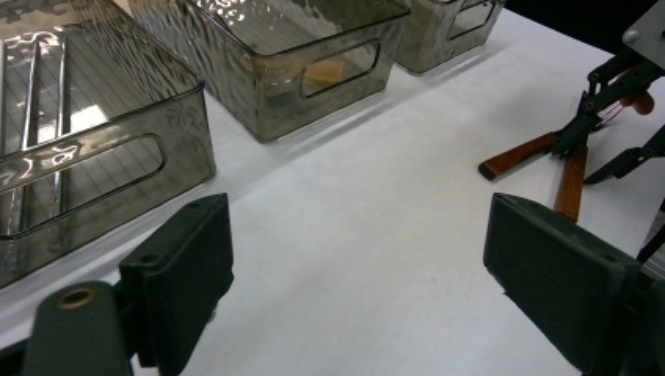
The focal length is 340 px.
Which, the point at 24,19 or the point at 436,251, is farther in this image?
the point at 24,19

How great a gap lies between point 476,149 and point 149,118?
0.253 m

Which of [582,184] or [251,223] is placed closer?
[251,223]

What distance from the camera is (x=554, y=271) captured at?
0.071 metres

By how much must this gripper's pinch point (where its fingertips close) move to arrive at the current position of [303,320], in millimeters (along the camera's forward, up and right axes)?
(74, -65, -26)

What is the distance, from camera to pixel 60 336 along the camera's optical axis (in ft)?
0.171

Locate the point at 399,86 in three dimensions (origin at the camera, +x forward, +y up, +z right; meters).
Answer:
(0.347, 0.104, 0.068)

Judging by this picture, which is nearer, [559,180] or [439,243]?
[439,243]

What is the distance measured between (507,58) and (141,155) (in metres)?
0.415

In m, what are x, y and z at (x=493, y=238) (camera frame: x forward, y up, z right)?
(0.090, -0.013, 0.043)

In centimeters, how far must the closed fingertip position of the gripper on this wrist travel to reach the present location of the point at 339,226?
11.8

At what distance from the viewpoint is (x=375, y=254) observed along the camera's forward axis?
8.65 inches

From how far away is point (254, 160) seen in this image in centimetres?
25.9

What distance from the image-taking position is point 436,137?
30.4 cm

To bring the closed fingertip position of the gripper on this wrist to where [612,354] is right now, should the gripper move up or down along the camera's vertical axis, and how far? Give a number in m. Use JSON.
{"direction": "down", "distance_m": 0.023}

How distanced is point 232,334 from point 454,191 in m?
0.185

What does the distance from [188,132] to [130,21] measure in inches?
3.85

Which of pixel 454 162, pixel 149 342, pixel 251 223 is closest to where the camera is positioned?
pixel 149 342

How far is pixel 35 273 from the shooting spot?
18.5 centimetres

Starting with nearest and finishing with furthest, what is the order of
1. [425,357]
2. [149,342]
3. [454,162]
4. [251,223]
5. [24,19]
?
[149,342] < [425,357] < [251,223] < [454,162] < [24,19]

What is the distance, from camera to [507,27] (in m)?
0.477

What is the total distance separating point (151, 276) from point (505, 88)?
40.2cm

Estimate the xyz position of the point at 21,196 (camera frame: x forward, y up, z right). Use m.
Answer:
(0.209, -0.005, -0.193)

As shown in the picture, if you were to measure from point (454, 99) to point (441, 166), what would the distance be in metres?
0.103

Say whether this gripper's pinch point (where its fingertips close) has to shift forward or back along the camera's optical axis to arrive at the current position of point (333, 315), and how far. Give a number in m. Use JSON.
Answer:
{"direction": "forward", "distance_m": 0.078}

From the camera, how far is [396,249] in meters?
0.224

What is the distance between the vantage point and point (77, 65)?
30.2cm
